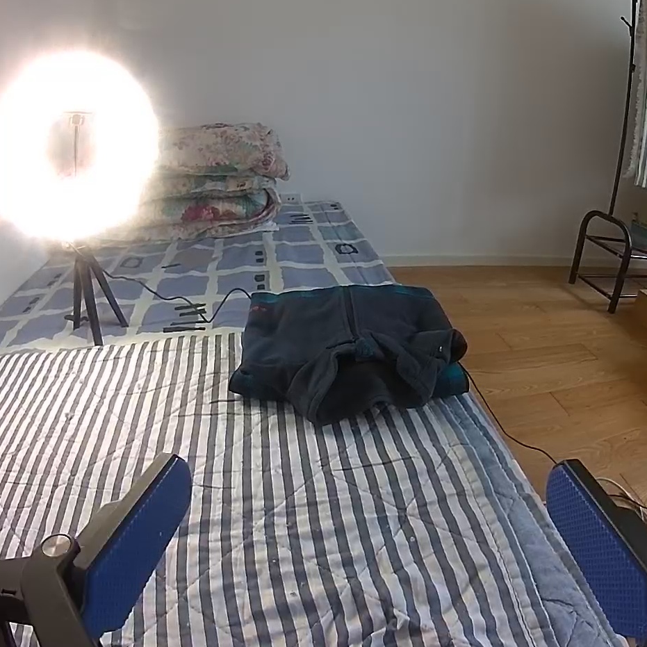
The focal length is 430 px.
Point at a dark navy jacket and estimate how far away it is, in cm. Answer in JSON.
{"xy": [353, 349], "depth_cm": 53.0}
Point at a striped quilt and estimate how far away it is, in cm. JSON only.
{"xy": [266, 516], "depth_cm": 38.9}
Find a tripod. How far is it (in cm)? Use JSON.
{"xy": [75, 148], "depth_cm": 64.5}
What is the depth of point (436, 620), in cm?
29.2
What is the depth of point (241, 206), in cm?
119.2
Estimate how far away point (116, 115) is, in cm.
75.4
